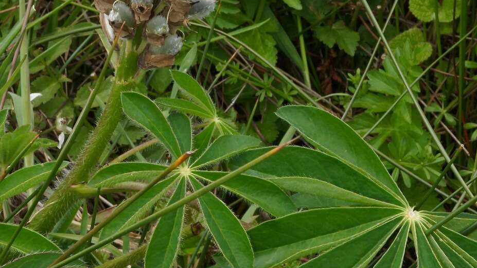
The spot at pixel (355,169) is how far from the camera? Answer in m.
0.50 m.
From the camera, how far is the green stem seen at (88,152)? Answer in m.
0.53 m.
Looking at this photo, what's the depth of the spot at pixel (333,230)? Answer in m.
0.49 m.
